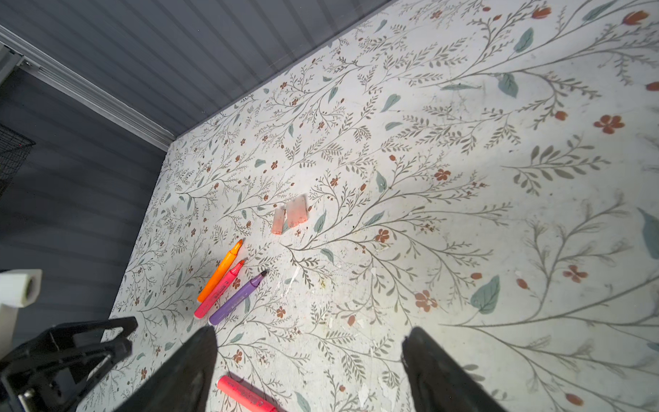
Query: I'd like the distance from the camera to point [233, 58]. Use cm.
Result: about 56.1 centimeters
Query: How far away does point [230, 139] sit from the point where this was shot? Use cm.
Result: about 55.9 centimeters
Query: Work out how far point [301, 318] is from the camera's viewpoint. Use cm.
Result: about 29.9 centimeters
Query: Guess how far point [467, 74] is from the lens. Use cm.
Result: about 30.3 centimeters
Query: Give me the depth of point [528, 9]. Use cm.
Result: about 29.3 centimeters
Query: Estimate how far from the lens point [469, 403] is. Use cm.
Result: about 6.4 centimeters
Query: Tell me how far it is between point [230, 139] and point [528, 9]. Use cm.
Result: about 54.0 centimeters
